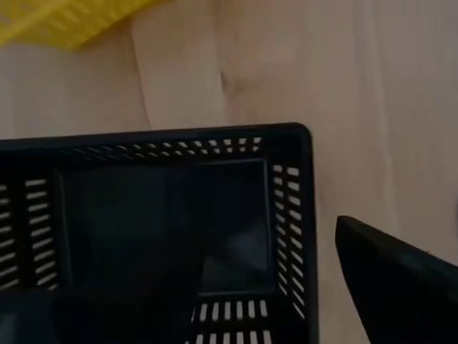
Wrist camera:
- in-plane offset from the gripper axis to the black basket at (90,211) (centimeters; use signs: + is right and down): -10.5, 2.9
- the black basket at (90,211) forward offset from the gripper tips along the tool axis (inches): 2.9
